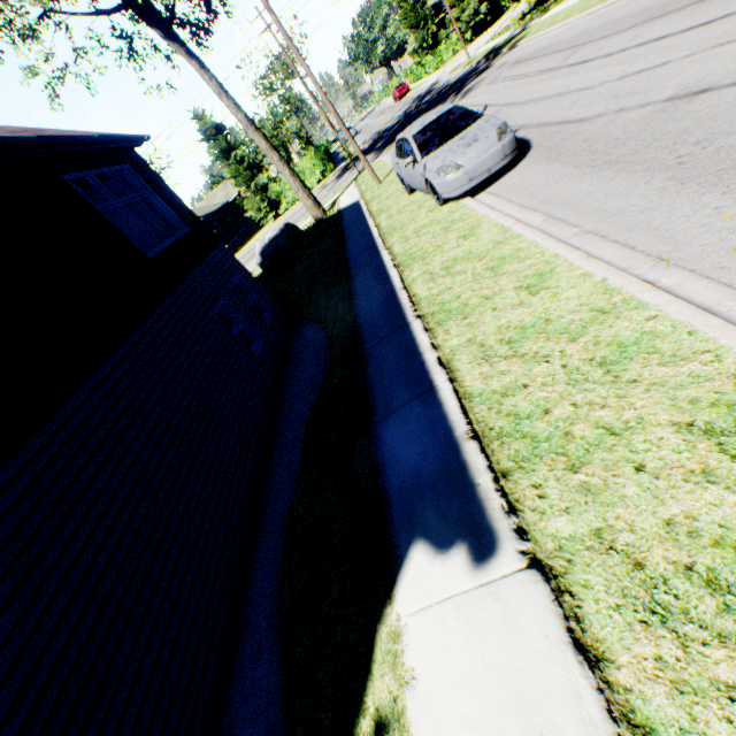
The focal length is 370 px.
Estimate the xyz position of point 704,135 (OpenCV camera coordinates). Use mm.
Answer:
(4378, -3031, 4789)

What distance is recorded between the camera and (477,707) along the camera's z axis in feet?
7.18

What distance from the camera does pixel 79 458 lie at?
4.71m

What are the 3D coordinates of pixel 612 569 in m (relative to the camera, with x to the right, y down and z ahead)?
(1.49, 1.23, 2.24)

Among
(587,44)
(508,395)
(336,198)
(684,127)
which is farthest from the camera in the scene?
(336,198)

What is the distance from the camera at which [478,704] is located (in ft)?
7.20

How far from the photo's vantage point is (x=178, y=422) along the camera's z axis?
6.40m

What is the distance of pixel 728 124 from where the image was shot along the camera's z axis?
4637 millimetres

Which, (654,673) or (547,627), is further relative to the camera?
(547,627)

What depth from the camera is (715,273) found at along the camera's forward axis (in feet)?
10.9

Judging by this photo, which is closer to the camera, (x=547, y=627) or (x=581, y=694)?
(x=581, y=694)

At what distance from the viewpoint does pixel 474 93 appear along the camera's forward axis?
1769 cm

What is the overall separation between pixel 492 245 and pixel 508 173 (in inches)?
127

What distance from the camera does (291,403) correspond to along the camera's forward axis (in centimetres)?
905

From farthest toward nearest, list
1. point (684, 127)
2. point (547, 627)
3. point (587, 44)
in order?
point (587, 44)
point (684, 127)
point (547, 627)

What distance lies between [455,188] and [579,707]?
27.2ft

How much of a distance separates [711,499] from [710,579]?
461mm

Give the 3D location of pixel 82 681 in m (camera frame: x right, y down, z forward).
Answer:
(-2.80, 3.07, 3.60)

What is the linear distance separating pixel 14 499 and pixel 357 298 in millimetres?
6190

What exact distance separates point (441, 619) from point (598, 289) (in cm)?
350

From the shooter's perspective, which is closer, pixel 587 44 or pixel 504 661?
pixel 504 661

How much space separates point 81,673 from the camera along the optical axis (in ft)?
11.9

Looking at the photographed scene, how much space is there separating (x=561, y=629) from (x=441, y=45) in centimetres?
5890
